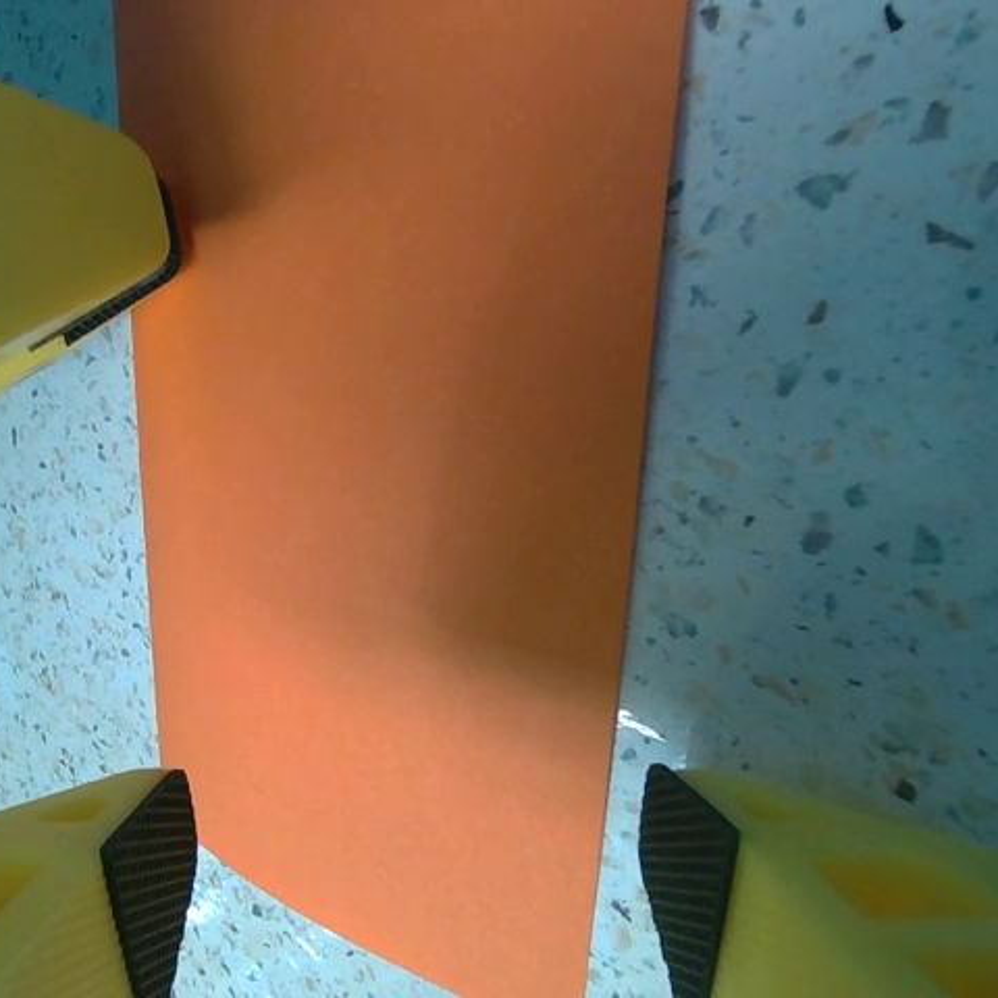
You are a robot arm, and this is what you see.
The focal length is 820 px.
The lateral shift required before the jaws line up with the orange paper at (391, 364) is 0.4 cm to the left.
The approach depth from the fingertips to the orange paper is about 4.3 cm.
The up/down offset of the orange paper from the tool axis, in the gripper's frame, is 4.0 cm up.
